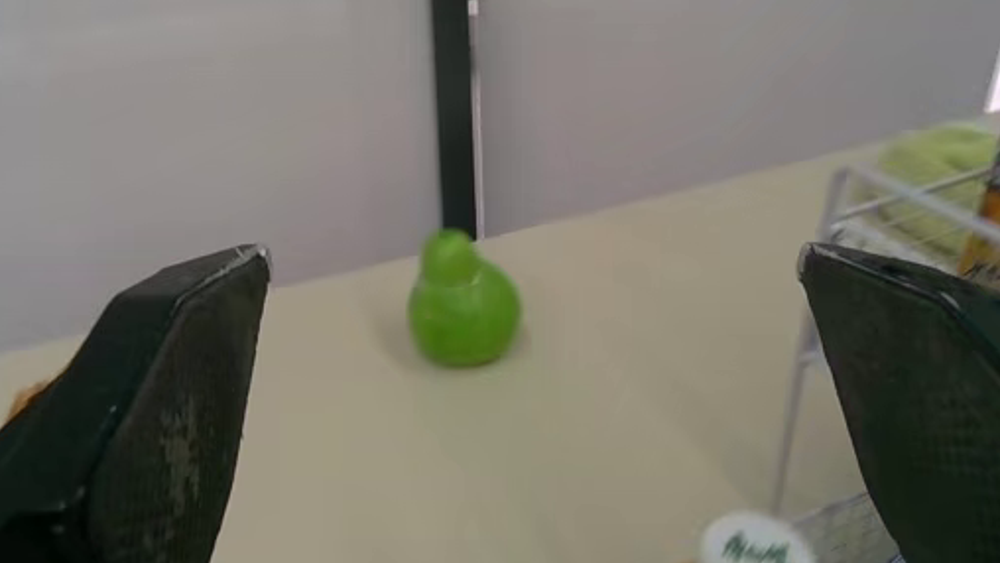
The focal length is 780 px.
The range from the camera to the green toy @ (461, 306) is 19.3in.
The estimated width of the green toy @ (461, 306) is 2.9in.
